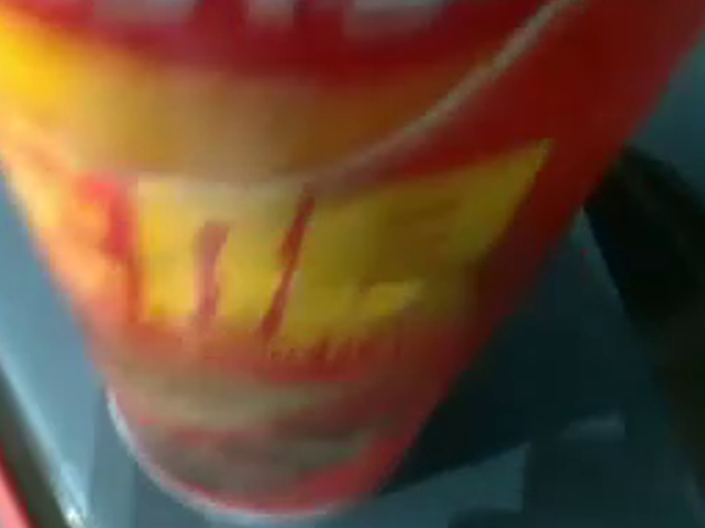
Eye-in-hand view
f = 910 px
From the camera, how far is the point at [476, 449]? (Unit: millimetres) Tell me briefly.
The range from the camera to the point at [476, 449] is 195 millimetres.

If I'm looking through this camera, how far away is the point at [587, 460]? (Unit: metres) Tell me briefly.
Measured from the camera, the point at [587, 460] is 0.196 metres away.

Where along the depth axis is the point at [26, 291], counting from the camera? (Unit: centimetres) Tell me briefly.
The point at [26, 291] sits 19.3 centimetres from the camera.

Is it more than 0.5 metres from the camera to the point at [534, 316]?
Nope

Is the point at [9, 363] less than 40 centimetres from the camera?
Yep

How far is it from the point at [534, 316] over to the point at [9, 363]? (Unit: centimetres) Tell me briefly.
The point at [534, 316] and the point at [9, 363] sit about 11.4 centimetres from each other.

